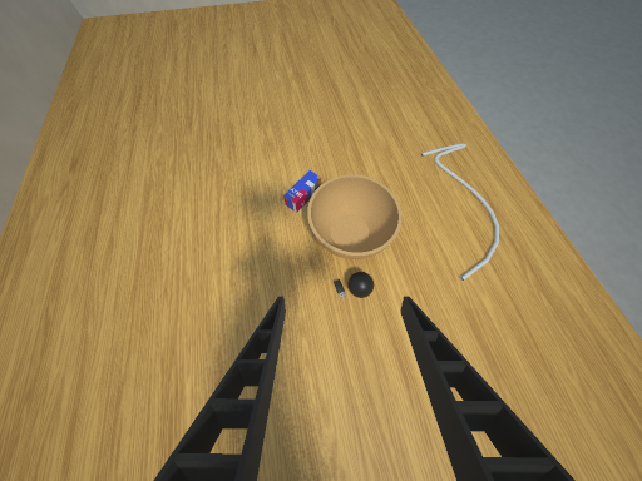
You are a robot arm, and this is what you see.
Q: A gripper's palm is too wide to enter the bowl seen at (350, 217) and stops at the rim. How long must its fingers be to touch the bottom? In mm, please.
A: about 66 millimeters
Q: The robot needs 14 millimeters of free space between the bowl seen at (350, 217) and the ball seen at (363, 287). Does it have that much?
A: yes
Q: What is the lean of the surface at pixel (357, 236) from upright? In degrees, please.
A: about 90 deg
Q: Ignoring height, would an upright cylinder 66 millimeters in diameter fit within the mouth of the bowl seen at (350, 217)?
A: yes
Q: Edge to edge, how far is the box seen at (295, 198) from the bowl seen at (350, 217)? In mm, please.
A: about 33 millimeters
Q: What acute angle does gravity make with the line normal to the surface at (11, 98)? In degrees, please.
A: about 90 deg
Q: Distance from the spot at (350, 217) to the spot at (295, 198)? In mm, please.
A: about 105 millimeters
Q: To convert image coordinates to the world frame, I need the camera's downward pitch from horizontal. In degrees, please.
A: about 65 deg
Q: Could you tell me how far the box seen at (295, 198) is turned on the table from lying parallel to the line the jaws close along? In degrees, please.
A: about 52 deg
